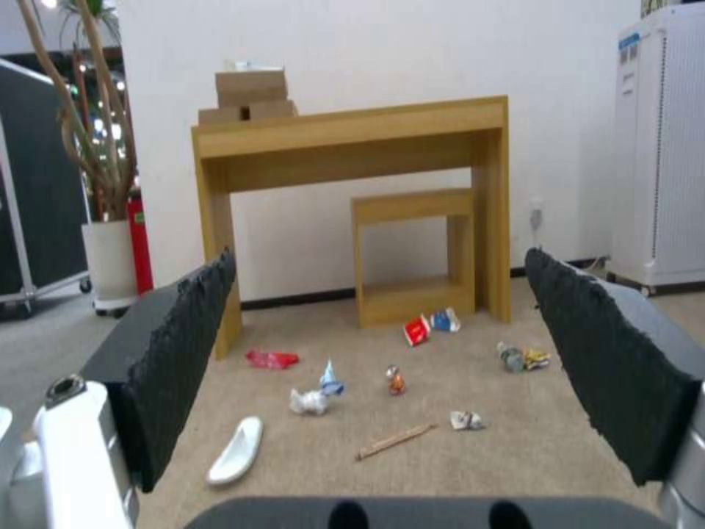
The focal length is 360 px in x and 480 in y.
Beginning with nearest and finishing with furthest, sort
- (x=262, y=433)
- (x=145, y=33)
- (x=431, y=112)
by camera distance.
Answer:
(x=262, y=433)
(x=431, y=112)
(x=145, y=33)

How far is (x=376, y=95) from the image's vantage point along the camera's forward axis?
6.820ft

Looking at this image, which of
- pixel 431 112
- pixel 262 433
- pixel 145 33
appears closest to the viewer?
pixel 262 433

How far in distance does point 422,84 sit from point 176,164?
4.875 feet

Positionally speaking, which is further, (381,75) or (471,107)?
(381,75)

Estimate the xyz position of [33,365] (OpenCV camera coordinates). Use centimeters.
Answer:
(-156.9, 37.7, 171.6)

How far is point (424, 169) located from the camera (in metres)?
1.860

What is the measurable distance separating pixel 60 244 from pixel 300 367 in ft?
8.024

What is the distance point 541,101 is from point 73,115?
114.51 inches

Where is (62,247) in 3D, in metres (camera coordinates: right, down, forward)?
(-2.260, -0.092, 2.720)

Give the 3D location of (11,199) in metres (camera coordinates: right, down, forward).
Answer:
(-2.246, -0.312, 2.302)

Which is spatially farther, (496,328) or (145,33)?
(145,33)

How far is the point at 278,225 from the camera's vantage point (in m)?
2.140

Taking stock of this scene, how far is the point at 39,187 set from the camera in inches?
99.13

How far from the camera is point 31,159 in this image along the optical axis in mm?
2470

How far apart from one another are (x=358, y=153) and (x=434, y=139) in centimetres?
39.1

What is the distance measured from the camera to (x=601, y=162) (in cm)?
219.9

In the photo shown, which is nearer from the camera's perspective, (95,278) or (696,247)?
(696,247)

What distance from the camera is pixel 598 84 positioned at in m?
2.138

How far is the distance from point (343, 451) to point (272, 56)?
5.625 ft

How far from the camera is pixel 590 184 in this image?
2212mm

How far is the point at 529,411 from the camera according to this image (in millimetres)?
1033

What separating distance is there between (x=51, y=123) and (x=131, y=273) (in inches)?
49.96
